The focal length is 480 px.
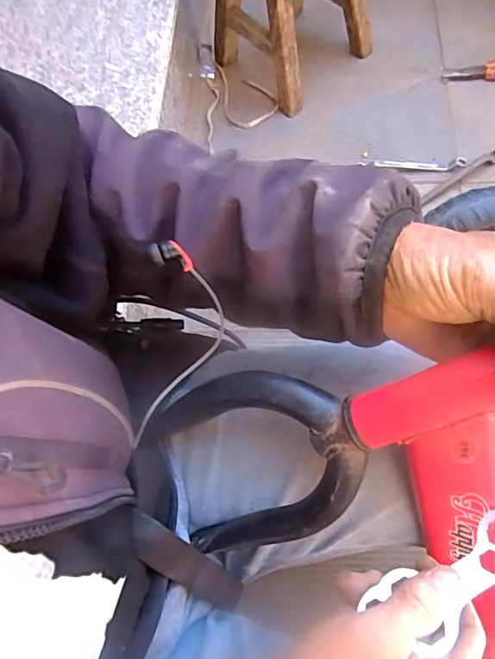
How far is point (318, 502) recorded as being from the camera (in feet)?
0.941

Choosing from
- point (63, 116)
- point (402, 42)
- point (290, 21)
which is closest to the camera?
point (63, 116)

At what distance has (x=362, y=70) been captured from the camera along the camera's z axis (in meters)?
1.016

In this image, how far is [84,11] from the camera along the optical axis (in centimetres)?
90.0

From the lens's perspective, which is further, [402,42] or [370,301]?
[402,42]

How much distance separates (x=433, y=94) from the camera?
0.949 m

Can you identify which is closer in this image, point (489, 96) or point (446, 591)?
point (446, 591)

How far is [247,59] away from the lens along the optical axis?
1037 mm

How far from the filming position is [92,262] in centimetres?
29.8

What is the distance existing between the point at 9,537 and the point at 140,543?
136 millimetres

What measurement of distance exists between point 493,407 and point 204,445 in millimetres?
221

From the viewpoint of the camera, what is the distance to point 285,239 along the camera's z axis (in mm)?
261

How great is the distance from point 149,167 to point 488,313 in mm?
202

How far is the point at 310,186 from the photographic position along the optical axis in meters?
0.256

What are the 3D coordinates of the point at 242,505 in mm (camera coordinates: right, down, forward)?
(-1, 137, 363)

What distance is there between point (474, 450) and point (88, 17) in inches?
37.13

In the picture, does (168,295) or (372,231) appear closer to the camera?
(372,231)

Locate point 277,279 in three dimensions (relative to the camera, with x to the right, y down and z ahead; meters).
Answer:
(0.019, -0.025, 0.269)

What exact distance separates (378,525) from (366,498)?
2.9 centimetres

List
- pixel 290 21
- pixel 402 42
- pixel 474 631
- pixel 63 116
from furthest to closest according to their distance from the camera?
pixel 402 42 > pixel 290 21 > pixel 63 116 > pixel 474 631

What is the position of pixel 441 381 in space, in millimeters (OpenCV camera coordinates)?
(98, 27, 228)

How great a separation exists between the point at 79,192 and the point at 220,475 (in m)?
0.212

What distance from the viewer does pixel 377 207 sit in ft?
0.775
